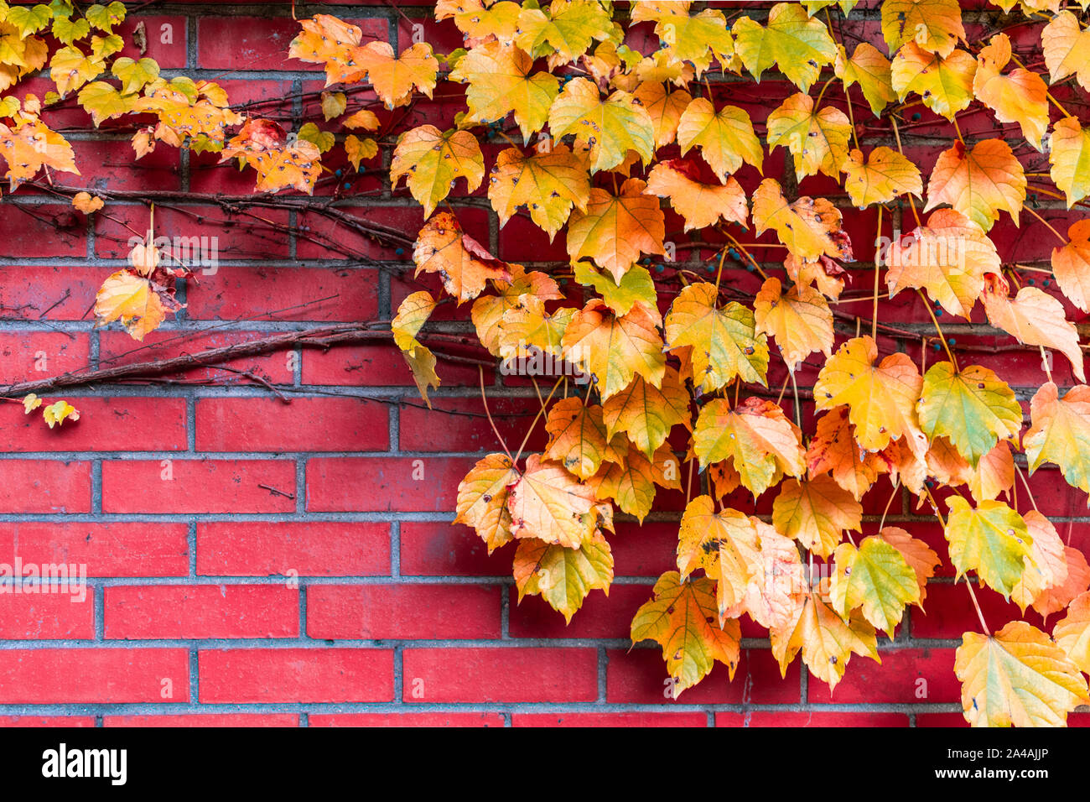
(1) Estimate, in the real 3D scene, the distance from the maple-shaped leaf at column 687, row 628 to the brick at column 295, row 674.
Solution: 44.0 centimetres
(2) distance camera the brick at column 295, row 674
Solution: 90.1 centimetres
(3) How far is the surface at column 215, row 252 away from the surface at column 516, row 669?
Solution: 57.8 centimetres
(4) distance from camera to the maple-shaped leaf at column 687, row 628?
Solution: 85.0 centimetres
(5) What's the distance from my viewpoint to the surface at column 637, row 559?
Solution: 90.7 centimetres
